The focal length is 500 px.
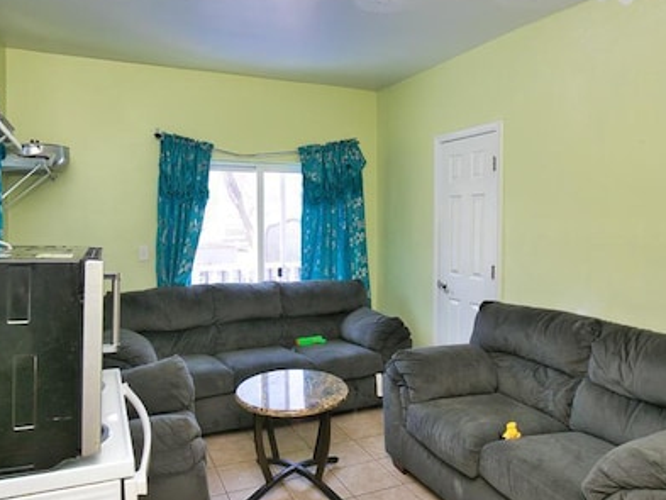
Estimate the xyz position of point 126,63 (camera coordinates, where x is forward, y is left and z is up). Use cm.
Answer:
(379, 162, 146)

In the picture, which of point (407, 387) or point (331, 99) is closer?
point (407, 387)

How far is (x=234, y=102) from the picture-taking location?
421 centimetres

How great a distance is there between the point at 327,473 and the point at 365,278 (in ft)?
6.70

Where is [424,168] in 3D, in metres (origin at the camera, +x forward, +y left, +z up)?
(4.15, -0.76, 0.69)

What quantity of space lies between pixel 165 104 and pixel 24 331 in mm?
3366

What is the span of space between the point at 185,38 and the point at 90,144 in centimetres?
118

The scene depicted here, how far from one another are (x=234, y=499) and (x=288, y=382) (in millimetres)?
649

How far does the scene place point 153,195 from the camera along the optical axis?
3993mm

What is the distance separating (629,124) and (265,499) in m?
2.72

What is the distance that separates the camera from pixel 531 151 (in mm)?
3175

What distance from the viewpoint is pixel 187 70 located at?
13.1 ft

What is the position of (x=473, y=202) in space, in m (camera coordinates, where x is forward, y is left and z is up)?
(3.65, -1.02, 0.35)

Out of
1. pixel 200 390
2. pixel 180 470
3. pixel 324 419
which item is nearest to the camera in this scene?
pixel 180 470

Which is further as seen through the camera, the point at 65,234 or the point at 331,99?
the point at 331,99

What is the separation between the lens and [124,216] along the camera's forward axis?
3894mm

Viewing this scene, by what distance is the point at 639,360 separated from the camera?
2.35 meters

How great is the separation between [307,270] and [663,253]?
2.80 meters

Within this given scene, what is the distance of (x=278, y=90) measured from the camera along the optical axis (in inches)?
172

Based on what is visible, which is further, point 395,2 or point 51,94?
point 51,94

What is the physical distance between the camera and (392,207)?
4.62 meters

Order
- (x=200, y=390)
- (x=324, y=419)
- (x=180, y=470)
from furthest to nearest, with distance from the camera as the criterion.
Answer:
(x=200, y=390)
(x=324, y=419)
(x=180, y=470)

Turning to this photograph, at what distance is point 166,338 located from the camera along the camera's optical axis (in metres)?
3.76
